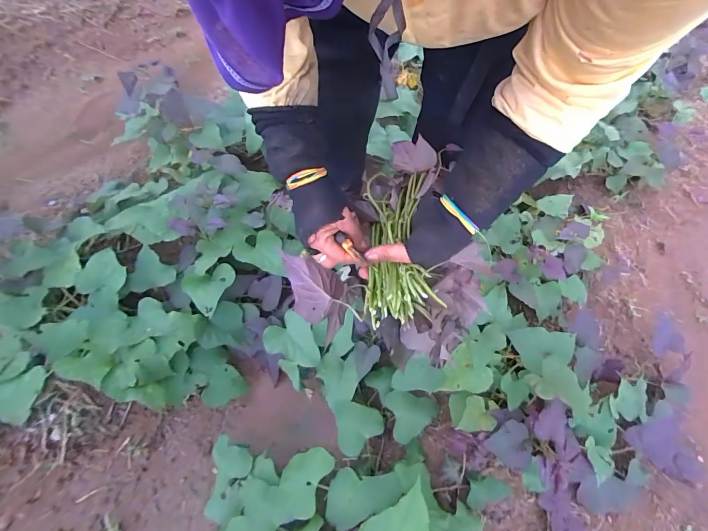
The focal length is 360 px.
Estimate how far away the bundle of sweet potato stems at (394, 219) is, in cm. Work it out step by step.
Edges: (405, 140), (404, 326)
Actual size ≈ 26.2 cm
Size in the image = √((405 − 404)² + (326 − 140)²) = 186 px
Distance = focal length × actual size ÷ size in the image = 360 × 26.2 ÷ 186 = 50.7 cm
